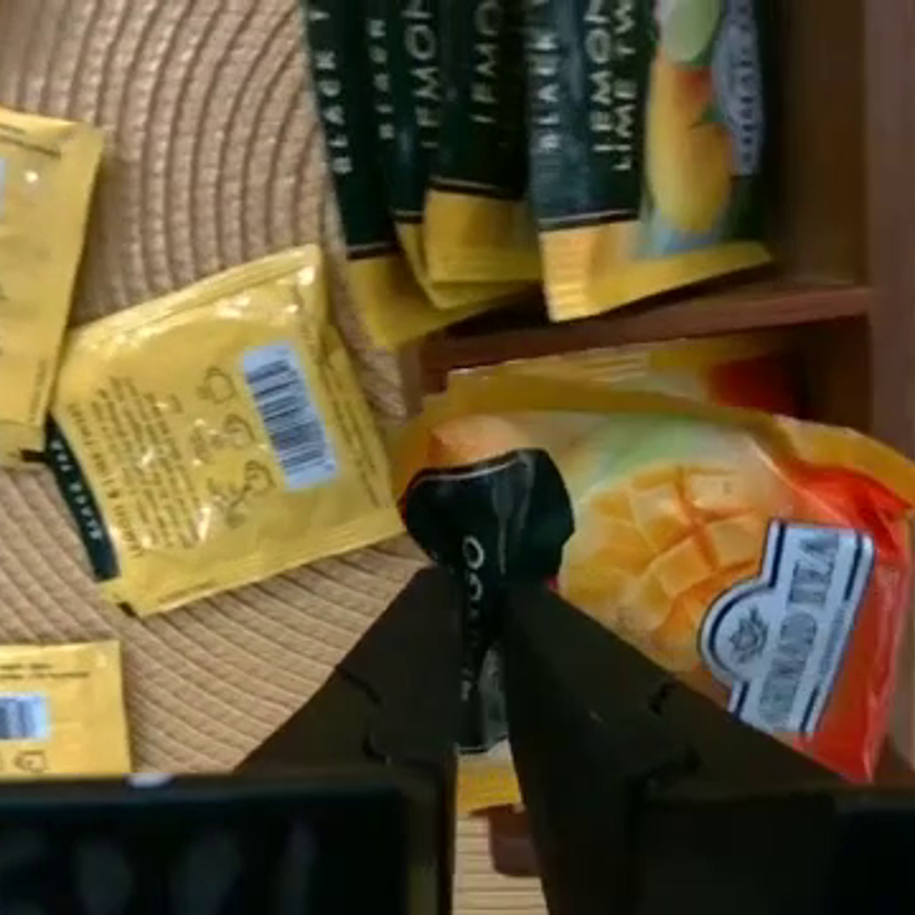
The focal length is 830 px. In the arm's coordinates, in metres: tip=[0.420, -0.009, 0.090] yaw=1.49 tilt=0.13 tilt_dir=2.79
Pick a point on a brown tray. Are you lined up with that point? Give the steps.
Brown tray: pixel (890, 278)
Where the gripper would land: (448, 477)
Error right in the image ≈ 0.065 m
Error up in the image ≈ 0.042 m
Image right, in the arm's axes = (cos(yaw), sin(yaw)) = (cos(1.49), sin(1.49)) = (0.081, 0.997)
Image up, in the arm's axes = (-sin(yaw), cos(yaw)) = (-0.997, 0.081)
Move = error right · image right + error up · image up = 0.065 · (0.081, 0.997) + 0.042 · (-0.997, 0.081) = (-0.037, 0.068) m
New position = tip + move = (0.420, -0.009) + (-0.037, 0.068) = (0.383, 0.059) m
Length of the move = √((-0.037)² + 0.068²) = 0.077 m
Lined up (within 0.02 m)? 0.077 ≥ 0.02, so no
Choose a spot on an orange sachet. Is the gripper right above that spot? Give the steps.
Orange sachet: pixel (738, 575)
Where the gripper would land: (448, 477)
Error right in the image ≈ 0.027 m
Error up in the image ≈ 0.009 m, ignoring height (the point only appears below the landing spot because of the viewpoint)
Image right, in the arm's axes = (cos(yaw), sin(yaw)) = (cos(1.49), sin(1.49)) = (0.081, 0.997)
Image up, in the arm's axes = (-sin(yaw), cos(yaw)) = (-0.997, 0.081)
Move = error right · image right + error up · image up = 0.027 · (0.081, 0.997) + 0.009 · (-0.997, 0.081) = (-0.007, 0.028) m
New position = tip + move = (0.420, -0.009) + (-0.007, 0.028) = (0.413, 0.019) m
Length of the move = √((-0.007)² + 0.028²) = 0.029 m
Lined up (within 0.02 m)? 0.029 ≥ 0.02, so no
